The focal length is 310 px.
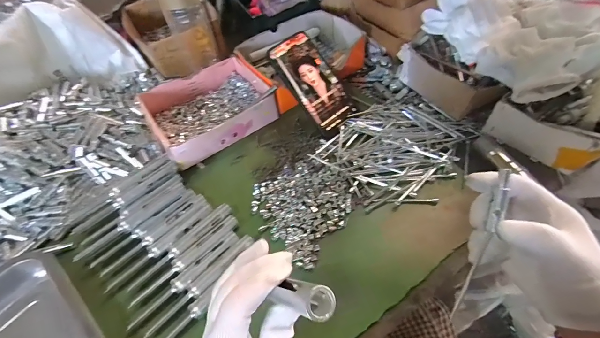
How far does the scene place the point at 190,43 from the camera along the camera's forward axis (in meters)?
0.52

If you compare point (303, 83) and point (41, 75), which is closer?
point (303, 83)

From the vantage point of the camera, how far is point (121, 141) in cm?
47.4

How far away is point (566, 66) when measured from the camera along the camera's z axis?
14.31 inches

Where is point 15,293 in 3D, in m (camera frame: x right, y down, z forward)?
(-0.336, 0.147, 0.363)

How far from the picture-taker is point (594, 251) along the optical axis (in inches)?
9.26

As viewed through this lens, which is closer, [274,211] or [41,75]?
[274,211]

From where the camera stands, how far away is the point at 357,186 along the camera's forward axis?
41.4cm

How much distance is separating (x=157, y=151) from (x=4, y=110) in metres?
0.26

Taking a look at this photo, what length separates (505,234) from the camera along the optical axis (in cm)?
23.6

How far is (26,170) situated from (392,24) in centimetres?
60.1

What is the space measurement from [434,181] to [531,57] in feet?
0.62

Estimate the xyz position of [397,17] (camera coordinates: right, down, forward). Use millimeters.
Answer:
(160, -247, 502)

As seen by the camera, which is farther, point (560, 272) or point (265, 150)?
point (265, 150)

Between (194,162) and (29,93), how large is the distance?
1.143ft

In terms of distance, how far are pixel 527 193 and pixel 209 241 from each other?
336 millimetres

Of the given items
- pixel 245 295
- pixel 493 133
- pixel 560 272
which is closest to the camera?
pixel 245 295

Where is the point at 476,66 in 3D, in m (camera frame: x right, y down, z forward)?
(0.243, -0.141, 0.424)

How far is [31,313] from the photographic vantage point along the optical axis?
14.02 inches

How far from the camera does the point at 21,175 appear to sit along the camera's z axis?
0.43m

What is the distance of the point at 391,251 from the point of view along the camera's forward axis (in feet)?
1.21

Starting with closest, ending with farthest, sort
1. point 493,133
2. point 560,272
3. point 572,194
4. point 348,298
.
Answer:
1. point 560,272
2. point 348,298
3. point 493,133
4. point 572,194

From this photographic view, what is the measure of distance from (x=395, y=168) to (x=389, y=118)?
0.281 feet
